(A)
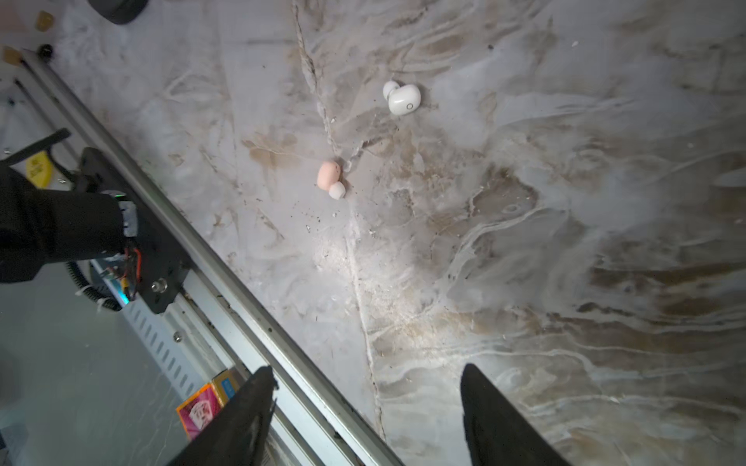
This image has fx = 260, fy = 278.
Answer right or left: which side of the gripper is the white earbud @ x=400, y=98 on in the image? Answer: Right.
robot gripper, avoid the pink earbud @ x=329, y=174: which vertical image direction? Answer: Down.
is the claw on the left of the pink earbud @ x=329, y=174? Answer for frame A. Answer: No.
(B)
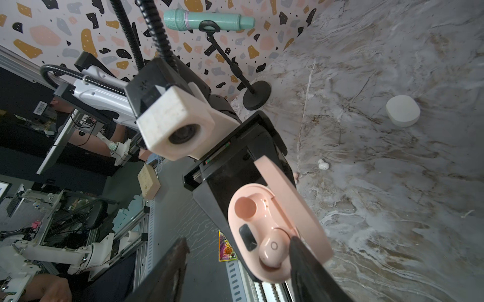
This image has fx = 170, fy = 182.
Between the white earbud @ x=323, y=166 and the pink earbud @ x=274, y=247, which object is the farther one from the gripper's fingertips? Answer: The white earbud.
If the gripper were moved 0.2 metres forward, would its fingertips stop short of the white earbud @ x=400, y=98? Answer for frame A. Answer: No.
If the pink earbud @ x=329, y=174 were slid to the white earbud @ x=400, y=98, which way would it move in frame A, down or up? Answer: Up.
